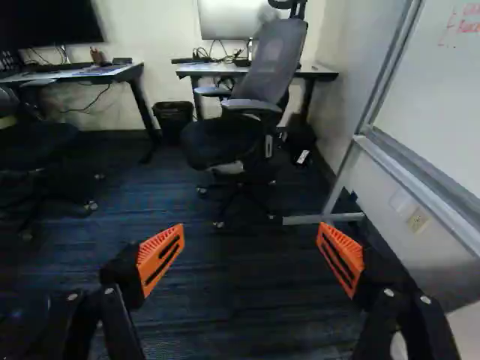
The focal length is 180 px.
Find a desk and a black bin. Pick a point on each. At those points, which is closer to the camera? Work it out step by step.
Desk: at (319, 73), depth ≈ 135.9 cm
Black bin: at (174, 116), depth ≈ 179.7 cm
Compare the depths: 135.9 < 179.7
Closer to the camera: desk
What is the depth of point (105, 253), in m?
1.03
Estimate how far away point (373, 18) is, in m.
1.04
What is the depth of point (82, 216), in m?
1.22
